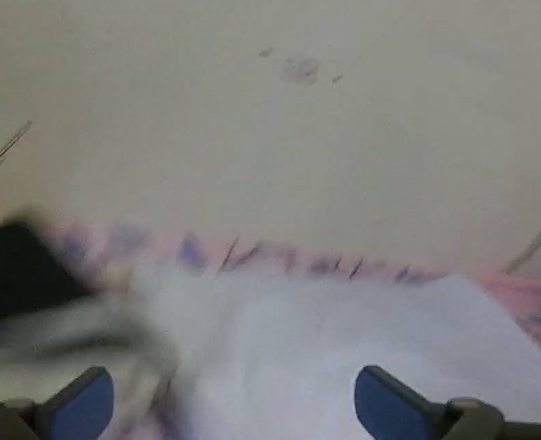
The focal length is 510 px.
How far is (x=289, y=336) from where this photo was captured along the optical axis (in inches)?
18.21

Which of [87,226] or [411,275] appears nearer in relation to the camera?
[87,226]

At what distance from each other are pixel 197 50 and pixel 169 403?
325 mm

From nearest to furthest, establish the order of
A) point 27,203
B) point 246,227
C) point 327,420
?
point 327,420, point 27,203, point 246,227

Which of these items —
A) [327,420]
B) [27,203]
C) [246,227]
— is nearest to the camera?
[327,420]

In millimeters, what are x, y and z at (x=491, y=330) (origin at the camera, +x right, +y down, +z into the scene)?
(264, 128, 564)

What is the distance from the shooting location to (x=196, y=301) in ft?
1.569

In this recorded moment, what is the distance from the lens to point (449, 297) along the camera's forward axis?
2.022 feet

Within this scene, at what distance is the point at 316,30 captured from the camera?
1.617 feet

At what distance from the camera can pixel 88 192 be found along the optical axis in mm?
518

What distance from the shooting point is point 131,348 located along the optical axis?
0.289 meters

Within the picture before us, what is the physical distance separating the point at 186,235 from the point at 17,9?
0.991ft

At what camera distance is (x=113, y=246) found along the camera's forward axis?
53.0cm

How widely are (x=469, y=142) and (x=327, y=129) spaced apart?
0.182 meters

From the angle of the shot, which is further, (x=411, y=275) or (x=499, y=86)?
(x=411, y=275)

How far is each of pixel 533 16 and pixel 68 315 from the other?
58.1 centimetres

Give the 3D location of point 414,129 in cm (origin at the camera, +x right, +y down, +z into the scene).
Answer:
(16.2, -10.4, 56.2)

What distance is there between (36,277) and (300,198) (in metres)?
0.320

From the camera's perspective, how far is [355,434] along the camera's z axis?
36.1 centimetres

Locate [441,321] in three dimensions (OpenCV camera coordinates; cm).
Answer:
(19.6, 11.3, 55.9)

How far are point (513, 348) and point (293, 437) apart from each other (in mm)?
328

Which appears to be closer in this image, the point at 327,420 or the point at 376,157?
the point at 327,420

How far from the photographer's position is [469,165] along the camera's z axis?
59.7cm
